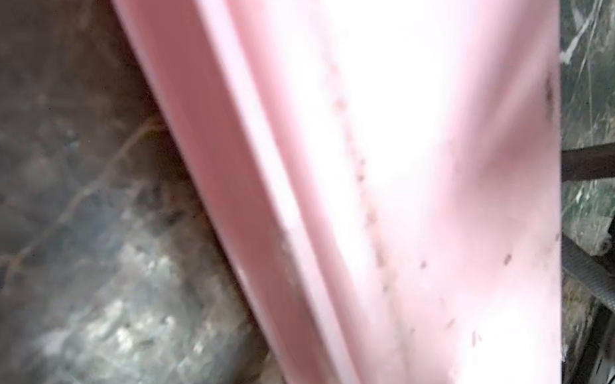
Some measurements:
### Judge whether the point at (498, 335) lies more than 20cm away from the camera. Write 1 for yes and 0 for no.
0

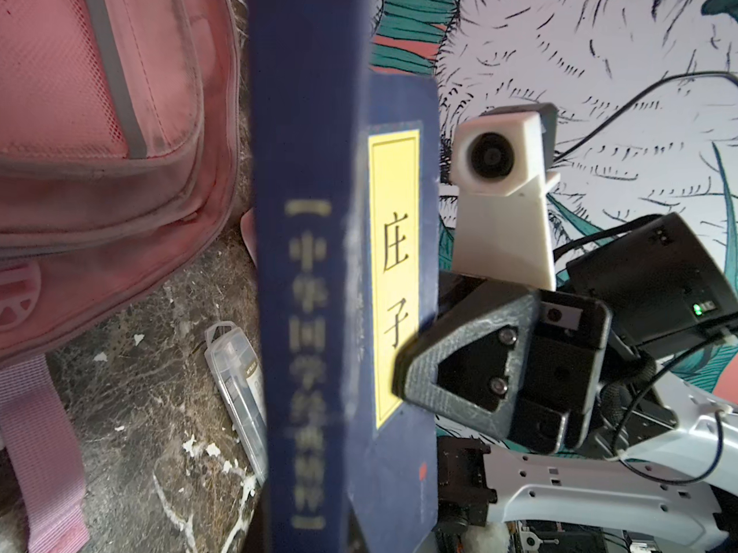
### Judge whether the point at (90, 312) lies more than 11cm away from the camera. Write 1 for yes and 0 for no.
1

